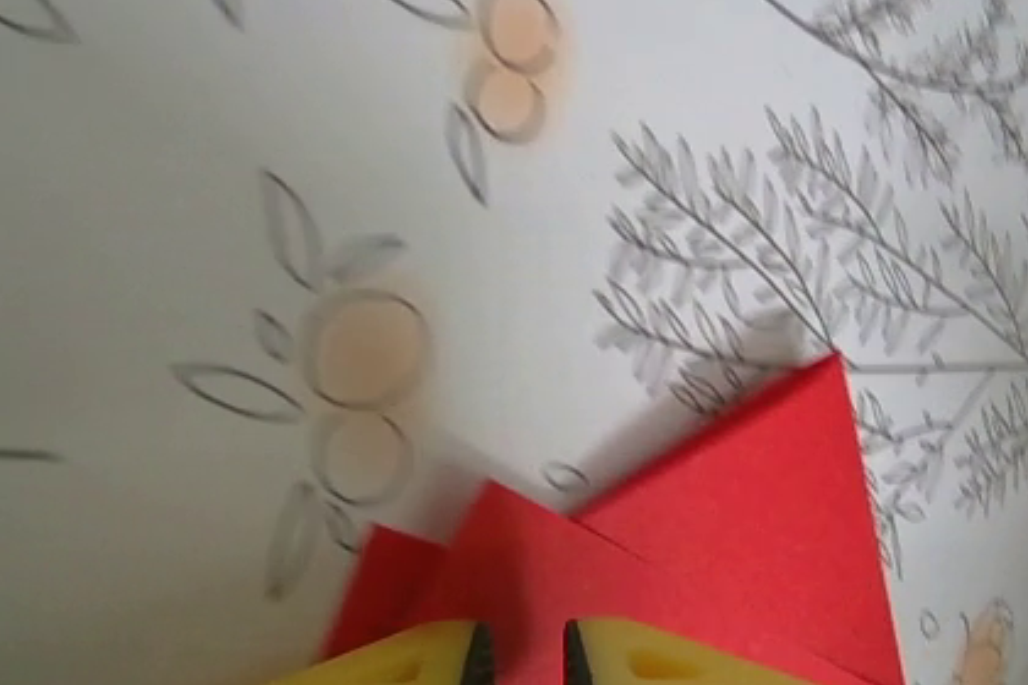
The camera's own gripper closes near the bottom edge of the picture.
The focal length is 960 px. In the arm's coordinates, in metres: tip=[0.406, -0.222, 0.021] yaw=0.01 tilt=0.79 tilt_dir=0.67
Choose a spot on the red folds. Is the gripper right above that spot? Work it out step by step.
Red folds: pixel (745, 505)
Going straight down, the gripper lands at: (496, 645)
Error right in the image ≈ 0.038 m
Error up in the image ≈ 0.009 m
Image right, in the arm's axes = (cos(yaw), sin(yaw)) = (cos(0.01), sin(0.01)) = (1.000, 0.010)
Image up, in the arm's axes = (-sin(yaw), cos(yaw)) = (-0.010, 1.000)
Move = error right · image right + error up · image up = 0.038 · (1.000, 0.010) + 0.009 · (-0.010, 1.000) = (0.038, 0.009) m
New position = tip + move = (0.406, -0.222) + (0.038, 0.009) = (0.444, -0.213) m
Length of the move = √(0.038² + 0.009²) = 0.039 m
Lined up (within 0.02 m)? 0.039 ≥ 0.02, so no
